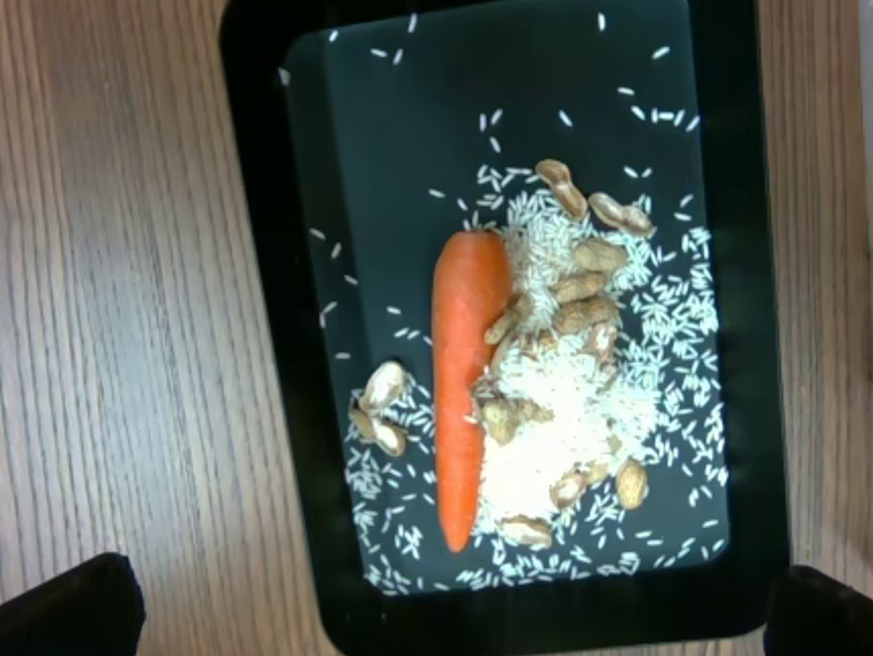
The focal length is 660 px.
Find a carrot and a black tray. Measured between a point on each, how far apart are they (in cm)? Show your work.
Carrot: pixel (475, 278), depth ≈ 25.5 cm
Black tray: pixel (694, 602), depth ≈ 29.5 cm
Offset across the image ≈ 17.2 cm
Depth offset = 29.5 - 25.5 = 4.0 cm
Total distance = √(offset across the image² + depth offset²) = √(17.2² + 4.0²) = 17.7 cm
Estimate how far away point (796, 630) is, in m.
0.089
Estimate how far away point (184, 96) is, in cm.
27.7
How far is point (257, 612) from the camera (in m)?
0.313
